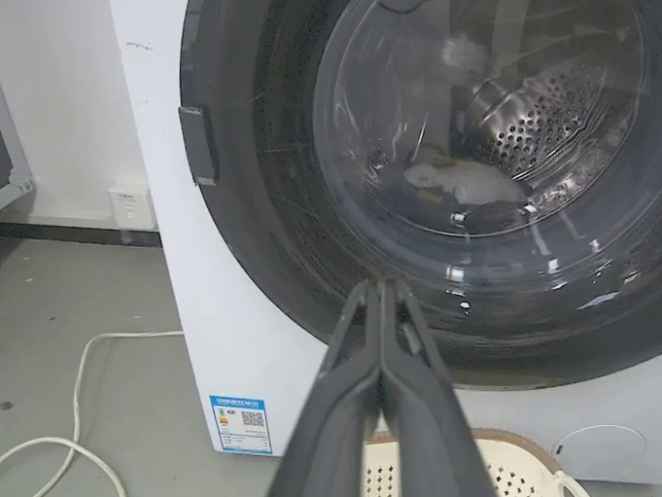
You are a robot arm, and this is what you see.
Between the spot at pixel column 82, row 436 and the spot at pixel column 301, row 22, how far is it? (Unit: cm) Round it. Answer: 67 centimetres.
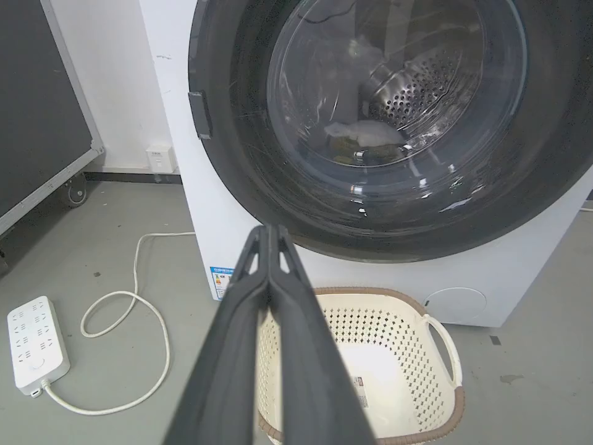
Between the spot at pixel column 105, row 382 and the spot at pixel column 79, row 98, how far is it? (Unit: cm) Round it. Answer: 92 centimetres.
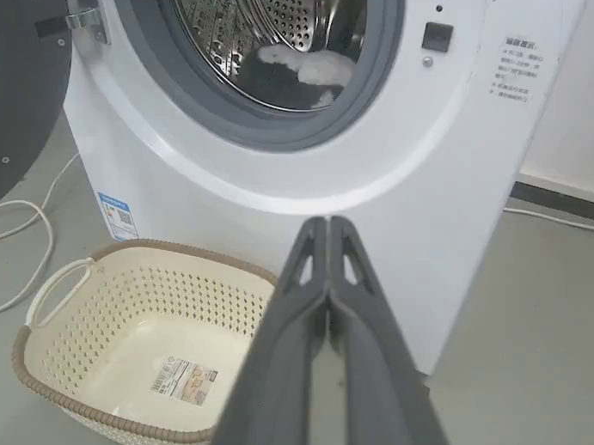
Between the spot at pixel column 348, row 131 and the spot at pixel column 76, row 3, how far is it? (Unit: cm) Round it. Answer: 35 centimetres.
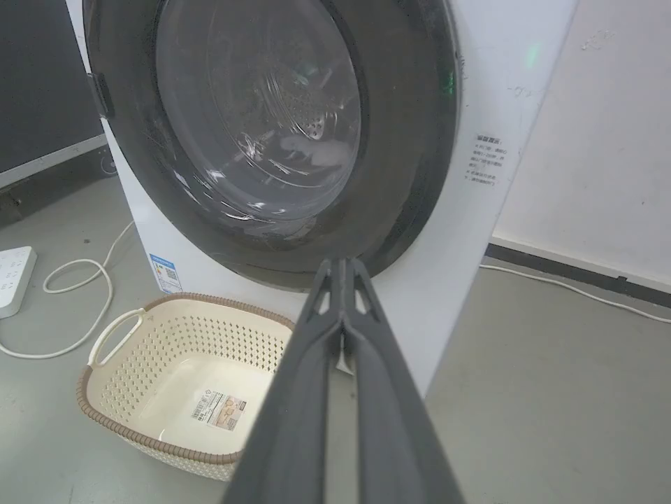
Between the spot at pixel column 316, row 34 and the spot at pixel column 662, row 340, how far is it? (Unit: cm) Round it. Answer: 97 centimetres.
